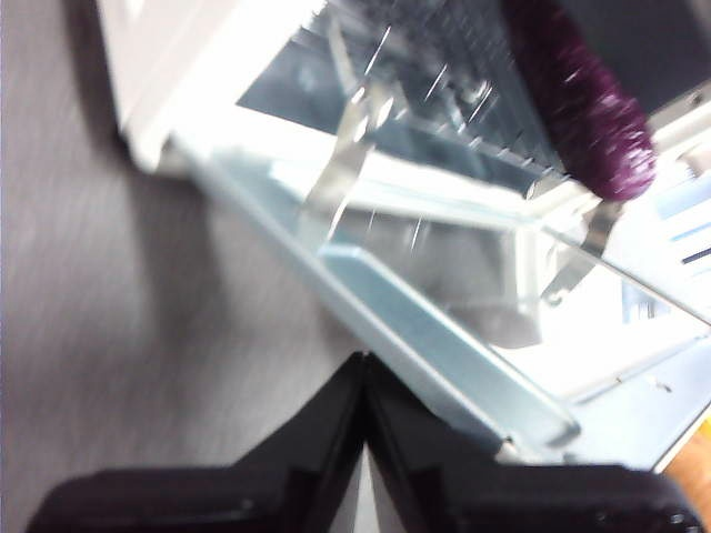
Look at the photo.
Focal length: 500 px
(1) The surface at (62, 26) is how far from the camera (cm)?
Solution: 21.1 cm.
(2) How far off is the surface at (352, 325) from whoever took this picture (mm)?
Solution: 114 mm.
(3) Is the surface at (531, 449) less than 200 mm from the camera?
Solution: Yes.
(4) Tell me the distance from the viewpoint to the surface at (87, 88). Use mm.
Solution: 209 mm.
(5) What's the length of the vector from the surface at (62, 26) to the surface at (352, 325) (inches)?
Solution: 7.7 in.
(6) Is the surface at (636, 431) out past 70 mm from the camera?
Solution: Yes.
